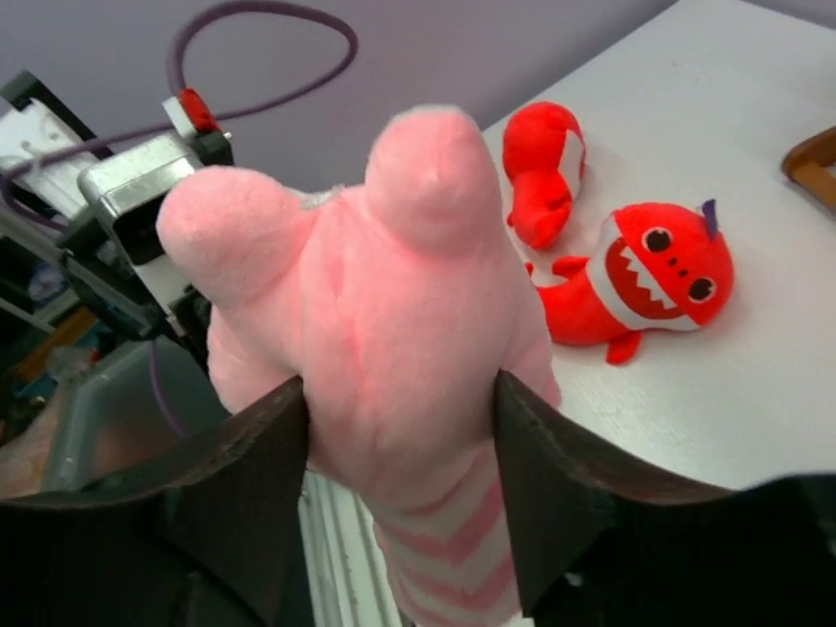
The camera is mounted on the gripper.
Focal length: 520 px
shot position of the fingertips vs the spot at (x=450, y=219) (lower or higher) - Lower.
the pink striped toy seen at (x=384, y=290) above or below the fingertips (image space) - Above.
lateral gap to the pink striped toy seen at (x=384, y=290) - Left by 0.004 m.
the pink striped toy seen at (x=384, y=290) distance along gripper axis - 0.009 m.
